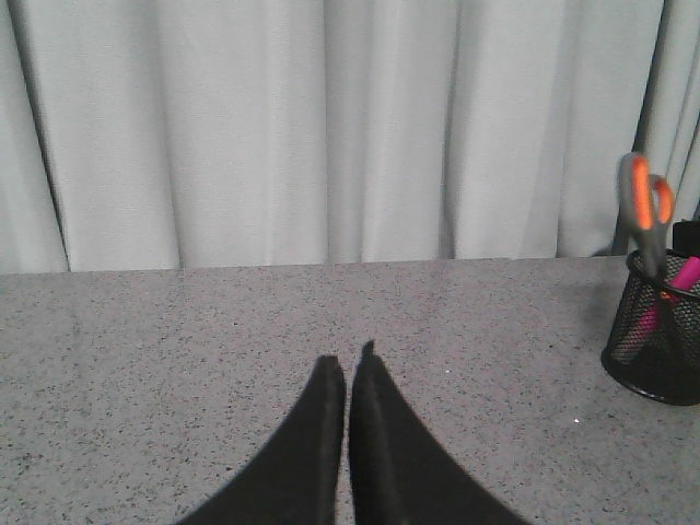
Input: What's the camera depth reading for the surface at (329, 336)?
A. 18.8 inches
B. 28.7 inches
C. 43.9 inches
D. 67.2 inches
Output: A. 18.8 inches
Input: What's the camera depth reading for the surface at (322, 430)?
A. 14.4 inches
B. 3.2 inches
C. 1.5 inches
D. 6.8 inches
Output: B. 3.2 inches
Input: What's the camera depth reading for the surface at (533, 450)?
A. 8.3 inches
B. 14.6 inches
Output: B. 14.6 inches
